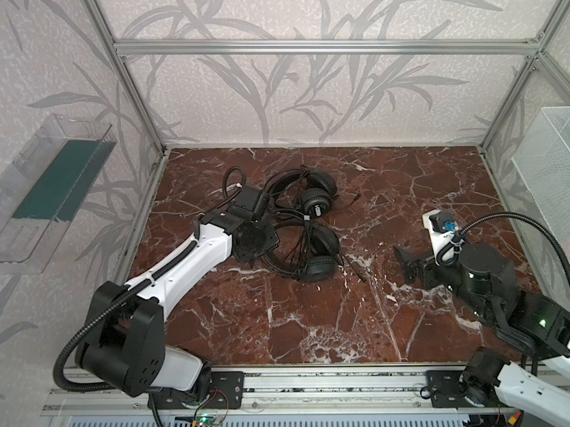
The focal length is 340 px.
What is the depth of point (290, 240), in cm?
99.7
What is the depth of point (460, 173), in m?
1.160
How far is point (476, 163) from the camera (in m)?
1.196
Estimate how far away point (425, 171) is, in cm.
117.0
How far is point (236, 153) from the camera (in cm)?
122.0
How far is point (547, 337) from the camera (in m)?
0.466
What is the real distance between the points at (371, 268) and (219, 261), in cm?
49.8
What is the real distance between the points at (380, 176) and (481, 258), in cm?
66.4
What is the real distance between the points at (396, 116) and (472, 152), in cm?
31.0
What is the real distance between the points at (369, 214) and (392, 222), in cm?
7.4
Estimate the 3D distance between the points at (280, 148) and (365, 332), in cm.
67.1
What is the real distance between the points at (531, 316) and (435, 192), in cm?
64.8
